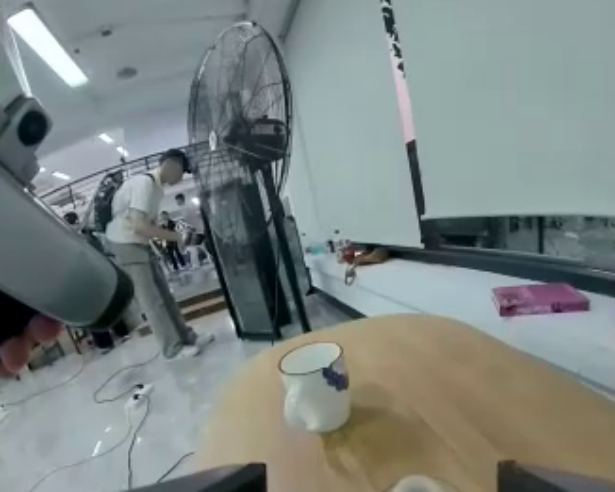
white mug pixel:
x=314, y=387
